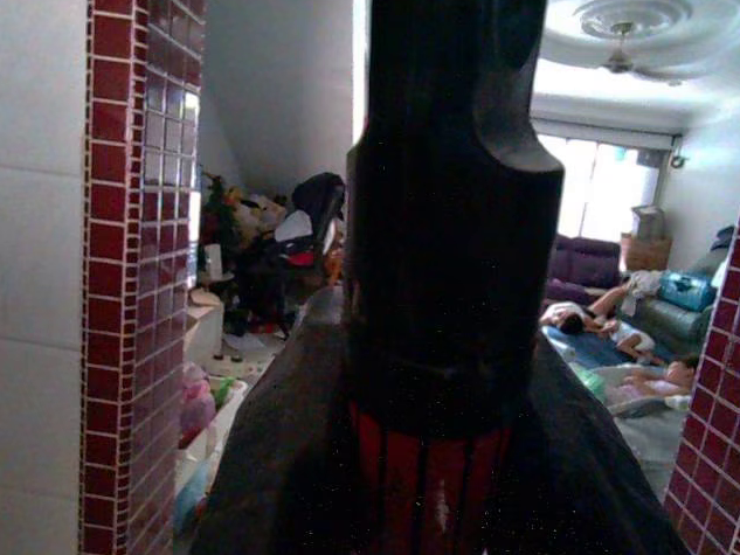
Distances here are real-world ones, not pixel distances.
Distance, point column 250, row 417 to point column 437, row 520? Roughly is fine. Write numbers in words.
three centimetres
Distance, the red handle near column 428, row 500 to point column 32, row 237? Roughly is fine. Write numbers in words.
seventy-two centimetres
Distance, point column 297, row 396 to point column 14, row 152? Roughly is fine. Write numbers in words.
seventy-one centimetres
